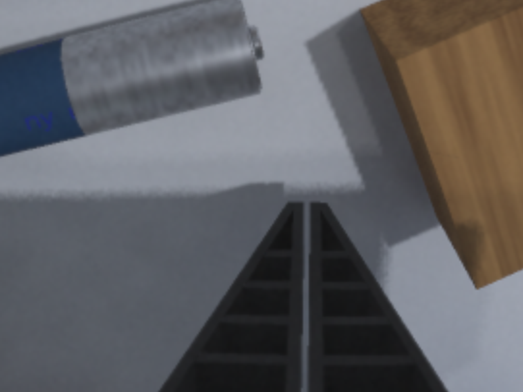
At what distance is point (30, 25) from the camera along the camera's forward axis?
0.384 ft

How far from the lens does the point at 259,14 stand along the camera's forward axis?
4.73 inches

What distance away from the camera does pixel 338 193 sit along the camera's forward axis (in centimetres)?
13.7

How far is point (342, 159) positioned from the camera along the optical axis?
134mm

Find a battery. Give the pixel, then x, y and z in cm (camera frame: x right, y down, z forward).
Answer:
(84, 86), at (-2.4, -1.4, 10.8)

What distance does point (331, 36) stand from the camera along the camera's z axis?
123 millimetres

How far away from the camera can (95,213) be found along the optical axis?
0.440 feet

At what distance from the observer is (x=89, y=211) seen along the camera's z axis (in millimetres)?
134

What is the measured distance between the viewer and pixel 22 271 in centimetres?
13.8
